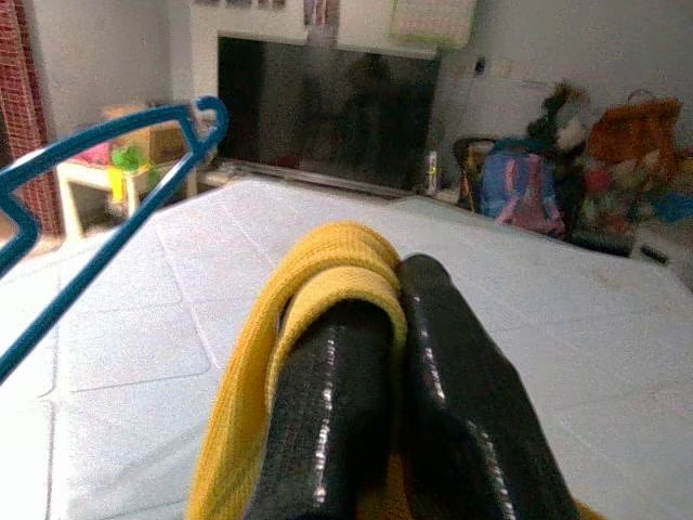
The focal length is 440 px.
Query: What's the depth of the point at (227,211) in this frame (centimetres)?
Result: About 68.3 cm
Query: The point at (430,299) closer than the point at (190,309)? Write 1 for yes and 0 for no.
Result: 1
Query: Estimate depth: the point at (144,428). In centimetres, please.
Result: About 28.7 cm
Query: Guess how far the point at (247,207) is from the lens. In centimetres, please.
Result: About 71.9 cm
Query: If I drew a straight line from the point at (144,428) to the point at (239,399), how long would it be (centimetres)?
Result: About 25.7 cm
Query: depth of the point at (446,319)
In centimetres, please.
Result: About 6.7 cm
